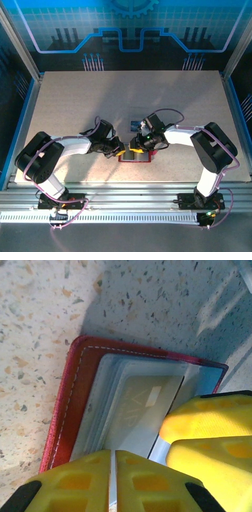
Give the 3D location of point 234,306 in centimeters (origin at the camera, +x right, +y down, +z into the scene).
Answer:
(7.7, -5.7, 15.0)

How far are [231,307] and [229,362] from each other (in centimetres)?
6.8

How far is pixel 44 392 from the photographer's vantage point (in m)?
0.068

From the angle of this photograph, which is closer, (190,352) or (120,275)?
(120,275)

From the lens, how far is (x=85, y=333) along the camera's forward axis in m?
0.070

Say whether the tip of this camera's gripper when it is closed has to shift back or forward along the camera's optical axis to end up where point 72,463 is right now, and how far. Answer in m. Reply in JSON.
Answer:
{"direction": "back", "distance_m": 0.020}

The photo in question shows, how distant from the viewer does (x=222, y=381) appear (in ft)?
0.712

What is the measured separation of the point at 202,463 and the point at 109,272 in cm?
8.3

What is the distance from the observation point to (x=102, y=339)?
7.1cm

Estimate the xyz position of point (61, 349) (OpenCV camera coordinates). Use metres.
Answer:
(-0.021, -0.012, 0.066)

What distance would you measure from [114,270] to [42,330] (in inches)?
1.23

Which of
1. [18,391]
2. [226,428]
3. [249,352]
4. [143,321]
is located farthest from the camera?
[249,352]

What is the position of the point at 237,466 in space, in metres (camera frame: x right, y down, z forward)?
(0.043, 0.031, 0.082)

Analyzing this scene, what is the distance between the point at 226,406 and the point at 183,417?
2.9 centimetres

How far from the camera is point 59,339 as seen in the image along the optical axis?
0.064 metres

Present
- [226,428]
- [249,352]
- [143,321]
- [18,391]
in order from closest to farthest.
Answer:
[18,391]
[143,321]
[226,428]
[249,352]

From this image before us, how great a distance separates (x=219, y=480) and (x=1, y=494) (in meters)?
0.087

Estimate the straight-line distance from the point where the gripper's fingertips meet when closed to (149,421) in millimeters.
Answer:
31

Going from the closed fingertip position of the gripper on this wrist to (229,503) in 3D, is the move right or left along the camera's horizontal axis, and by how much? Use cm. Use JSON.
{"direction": "right", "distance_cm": 4.7}

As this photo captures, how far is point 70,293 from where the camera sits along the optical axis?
59mm

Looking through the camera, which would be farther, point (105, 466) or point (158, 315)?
point (158, 315)

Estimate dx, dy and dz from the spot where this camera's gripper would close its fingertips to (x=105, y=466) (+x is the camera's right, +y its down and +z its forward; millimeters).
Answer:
(-1, -5, -21)

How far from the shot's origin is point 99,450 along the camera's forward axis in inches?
3.42

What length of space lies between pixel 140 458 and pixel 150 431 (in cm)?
4.1

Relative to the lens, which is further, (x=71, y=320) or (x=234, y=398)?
(x=234, y=398)

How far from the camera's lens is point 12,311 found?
5.0cm

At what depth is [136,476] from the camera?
0.227 feet
